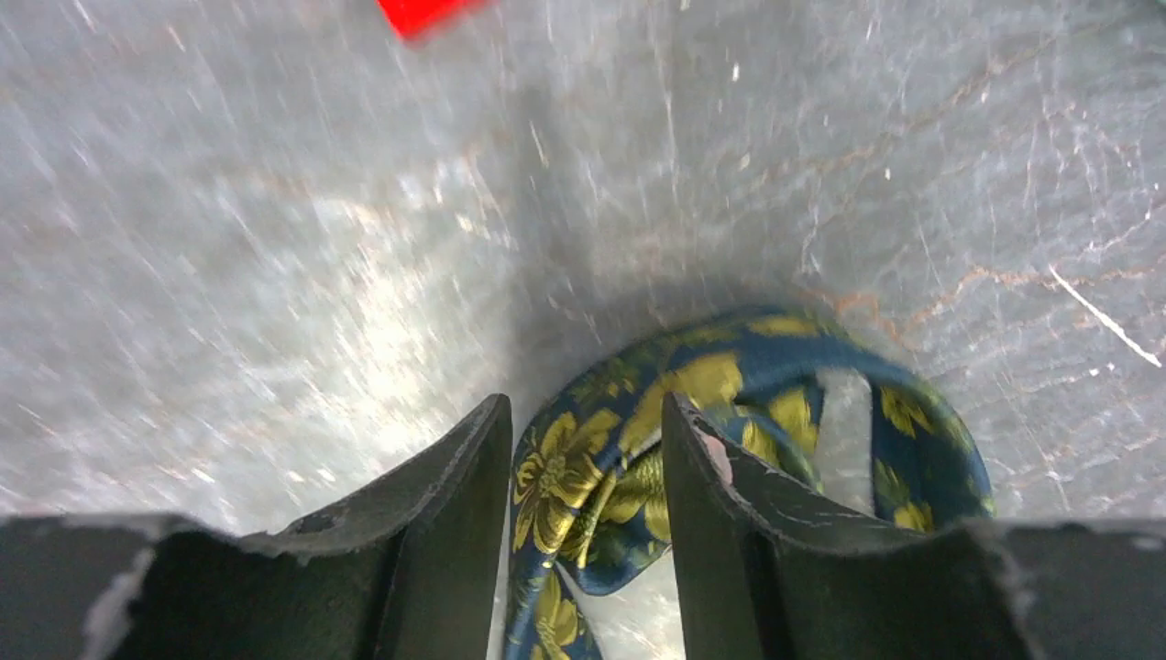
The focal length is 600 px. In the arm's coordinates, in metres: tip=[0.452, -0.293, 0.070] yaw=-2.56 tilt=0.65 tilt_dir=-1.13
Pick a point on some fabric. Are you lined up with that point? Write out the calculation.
Fabric: pixel (743, 358)
Spot straight below the gripper: (568, 347)
Offset right in the picture ≈ 0.048 m
Offset up in the picture ≈ 0.006 m
Picture right, in the arm's axes = (cos(yaw), sin(yaw)) = (cos(-2.56), sin(-2.56)) = (-0.836, -0.549)
Picture up, in the arm's axes = (-sin(yaw), cos(yaw)) = (0.549, -0.836)
Move = offset right · picture right + offset up · picture up = 0.048 · (-0.836, -0.549) + 0.006 · (0.549, -0.836) = (-0.037, -0.031) m
Goal = tip + move = (0.452, -0.293) + (-0.037, -0.031) = (0.415, -0.324) m
Distance to move = √((-0.037)² + (-0.031)²) = 0.048 m
Lined up (within 0.02 m)? 0.048 ≥ 0.02, so no
